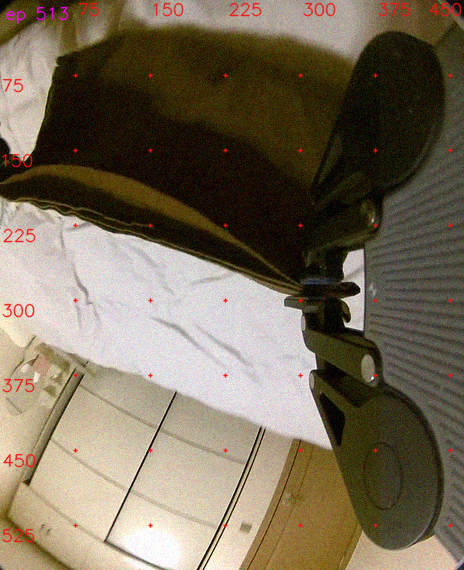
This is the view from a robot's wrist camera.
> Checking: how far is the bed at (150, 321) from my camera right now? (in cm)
65.7 cm or so.
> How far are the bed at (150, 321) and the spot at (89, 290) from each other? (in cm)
Looks like 21.1 cm.
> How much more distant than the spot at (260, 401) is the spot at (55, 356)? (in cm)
That's about 88.7 cm.
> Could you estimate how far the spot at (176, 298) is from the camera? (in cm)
Close to 53.7 cm.
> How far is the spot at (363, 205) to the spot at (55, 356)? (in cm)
That's roughly 219.4 cm.
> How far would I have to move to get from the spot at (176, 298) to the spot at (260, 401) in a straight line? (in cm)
Around 47.3 cm.
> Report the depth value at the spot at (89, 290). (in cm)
I'd say 68.0 cm.
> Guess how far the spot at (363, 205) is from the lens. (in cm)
That's 6.3 cm.
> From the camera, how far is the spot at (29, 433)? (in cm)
Approximately 150.8 cm.
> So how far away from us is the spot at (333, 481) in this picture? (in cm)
The depth is 163.9 cm.
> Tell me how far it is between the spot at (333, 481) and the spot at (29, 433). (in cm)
I get 253.1 cm.
